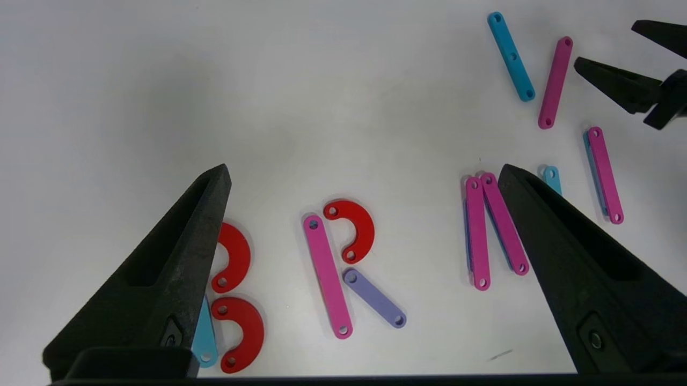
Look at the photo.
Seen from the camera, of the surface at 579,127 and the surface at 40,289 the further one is the surface at 579,127.
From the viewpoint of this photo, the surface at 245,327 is 33.7 cm away.
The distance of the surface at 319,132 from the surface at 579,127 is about 34.8 cm.
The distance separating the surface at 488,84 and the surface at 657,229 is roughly 31.5 cm.
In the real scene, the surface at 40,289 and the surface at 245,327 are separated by 18.4 cm, point to point.
